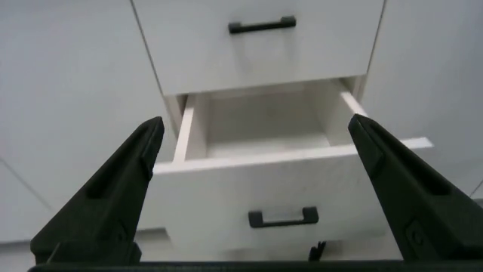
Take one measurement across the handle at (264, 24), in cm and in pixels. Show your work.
Physical size ~ 9.7 cm
Edge pixels: (229, 28), (295, 21)
Size in pixels = sqrt((295 - 229)**2 + (28 - 21)**2) = 66 px
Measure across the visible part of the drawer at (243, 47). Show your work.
Physical size ~ 35.5 cm
Edge pixels: (148, 47), (372, 47)
Size in pixels = 372 - 148 = 224 px
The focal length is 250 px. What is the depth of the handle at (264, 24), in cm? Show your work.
Depth = focal length * physical size / size in pixels = 250 * 9.7 / 66 = 36.7 cm
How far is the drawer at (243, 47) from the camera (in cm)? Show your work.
Depth = focal length * physical size / size in pixels = 250 * 35.5 / 224 = 39.6 cm
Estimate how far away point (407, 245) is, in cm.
9.0
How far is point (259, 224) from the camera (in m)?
0.375
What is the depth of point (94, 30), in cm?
36.8
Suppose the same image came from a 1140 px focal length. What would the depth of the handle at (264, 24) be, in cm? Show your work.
Depth = focal length * physical size / size in pixels = 1140 * 9.7 / 66 = 167.5 cm
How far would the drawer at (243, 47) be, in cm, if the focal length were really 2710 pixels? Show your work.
Depth = focal length * physical size / size in pixels = 2710 * 35.5 / 224 = 429.5 cm
